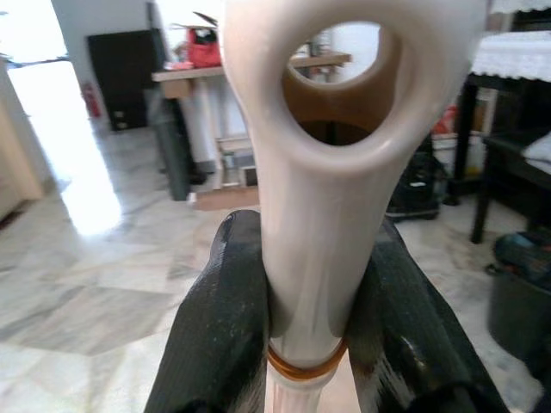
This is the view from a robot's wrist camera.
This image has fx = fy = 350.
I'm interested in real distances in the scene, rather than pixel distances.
As the crow flies, the spot at (41,366) to the spot at (498,321) is 1.304 meters.
The camera is separated from the spot at (498,321) by 0.923 meters.
Looking through the camera, the spot at (310,264) is about 0.061 meters away.
The straight-line distance between the spot at (332,224) and the spot at (397,250) is 0.026 meters.
Relative to the camera, the spot at (41,366) is deeper than the spot at (397,250) by 0.963 meters.
Between the spot at (444,304) and the spot at (310,264), the distance is 0.027 meters.
By my estimate, the spot at (332,224) is 0.056 meters from the camera.
Relative to the camera, the spot at (444,304) sits at a depth of 0.065 meters.
